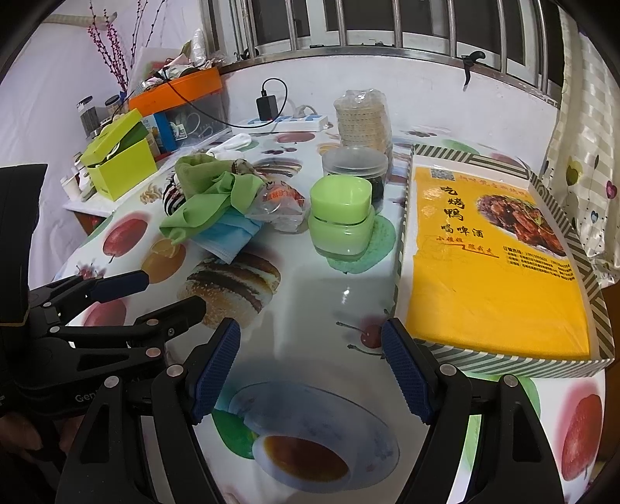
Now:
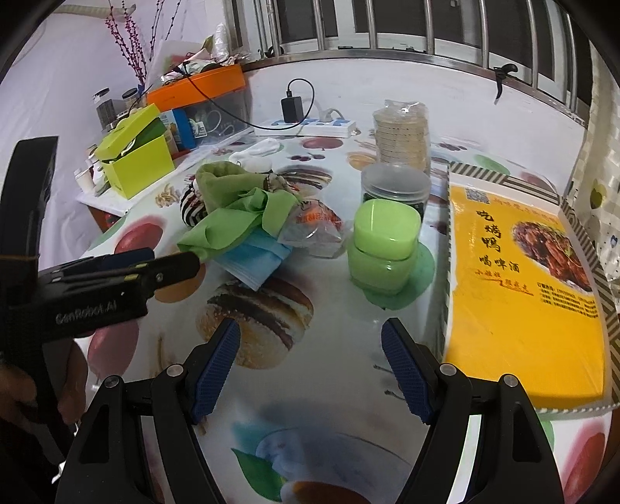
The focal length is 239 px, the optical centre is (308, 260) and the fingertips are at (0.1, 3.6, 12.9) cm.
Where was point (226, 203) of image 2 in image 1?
[202, 190]
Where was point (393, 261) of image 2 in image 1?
[349, 225]
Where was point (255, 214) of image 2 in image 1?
[226, 194]
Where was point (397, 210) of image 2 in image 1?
[351, 180]
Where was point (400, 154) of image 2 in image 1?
[359, 138]
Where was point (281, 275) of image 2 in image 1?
[251, 251]
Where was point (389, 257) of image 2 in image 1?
[345, 222]
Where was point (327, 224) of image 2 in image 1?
[290, 200]
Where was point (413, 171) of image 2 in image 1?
[371, 151]
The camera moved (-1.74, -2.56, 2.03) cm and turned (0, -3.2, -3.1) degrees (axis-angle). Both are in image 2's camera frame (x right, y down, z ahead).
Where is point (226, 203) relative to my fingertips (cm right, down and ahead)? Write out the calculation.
Same point in image 1: (202, 190)
Lens distortion: too large to triangulate
Depth by eye: about 20.1 cm
Right of the camera: about -7.3 cm
Down from the camera: about -5.1 cm
Offset = (right, down, depth) - fingertips = (-7.3, -5.1, 20.1) - (0.1, 3.6, 12.9) = (-7.4, -8.7, 7.2) cm
Between the fingers? no
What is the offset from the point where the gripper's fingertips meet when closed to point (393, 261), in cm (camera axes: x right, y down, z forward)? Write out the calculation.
Same point in image 1: (349, 225)
Lens distortion: small
With the camera's turn undone = (349, 225) rotated by (0, 3.2, 3.1) degrees = (365, 227)
Shift in y = 227 - 261 = -34 px
Pixels from centre = 227 - 260 = -33 px
Depth = (focal length * move down - pixels from centre * move ahead) / shift = (239 * (-2.56) - (-33) * 2.03) / (-34) = (-611.84 - (-66.99)) / (-34) = -544.85 / (-34) = 16.0 cm
Right of the camera: about 5.9 cm
Down from the camera: about 0.1 cm
Offset = (right, down, depth) - fingertips = (5.9, 0.1, 16.0) - (0.1, 3.6, 12.9) = (5.8, -3.5, 3.1) cm
Between the fingers? no
